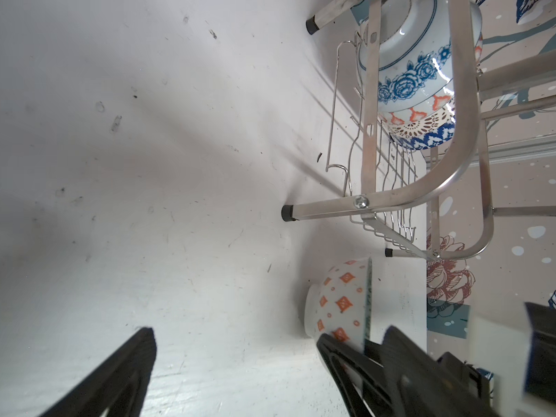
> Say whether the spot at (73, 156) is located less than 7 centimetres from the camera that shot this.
nope
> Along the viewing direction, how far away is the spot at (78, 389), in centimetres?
approximately 6.3 centimetres
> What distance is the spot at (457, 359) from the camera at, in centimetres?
approximately 18.5 centimetres
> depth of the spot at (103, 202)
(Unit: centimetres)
approximately 12.5 centimetres
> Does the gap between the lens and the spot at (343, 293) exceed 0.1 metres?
yep
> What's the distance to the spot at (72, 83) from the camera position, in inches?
approximately 4.6 inches
